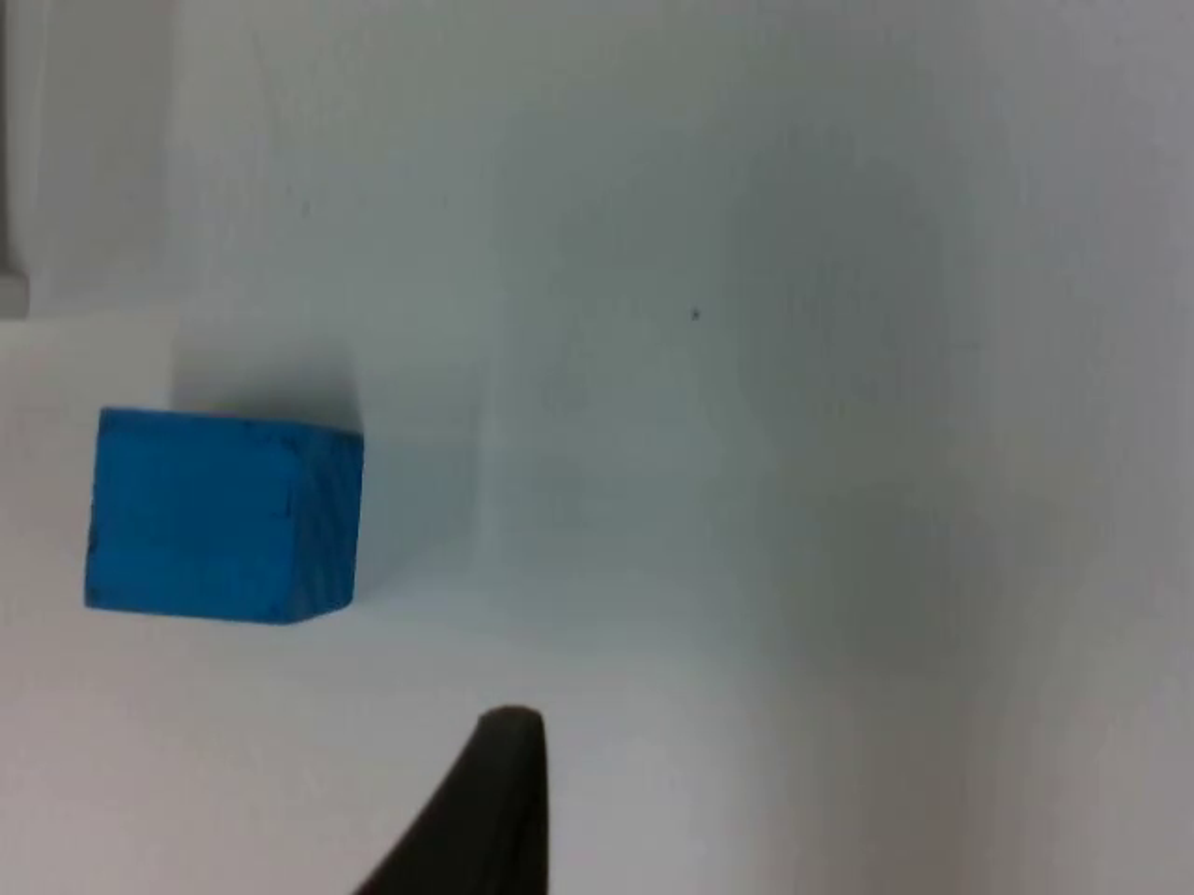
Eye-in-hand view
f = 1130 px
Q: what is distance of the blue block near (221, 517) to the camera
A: approx. 266mm
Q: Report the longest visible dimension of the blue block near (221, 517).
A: approx. 66mm
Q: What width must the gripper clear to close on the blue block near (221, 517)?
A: approx. 47mm
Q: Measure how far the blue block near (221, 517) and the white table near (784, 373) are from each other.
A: approx. 147mm
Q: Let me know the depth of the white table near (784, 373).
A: approx. 303mm
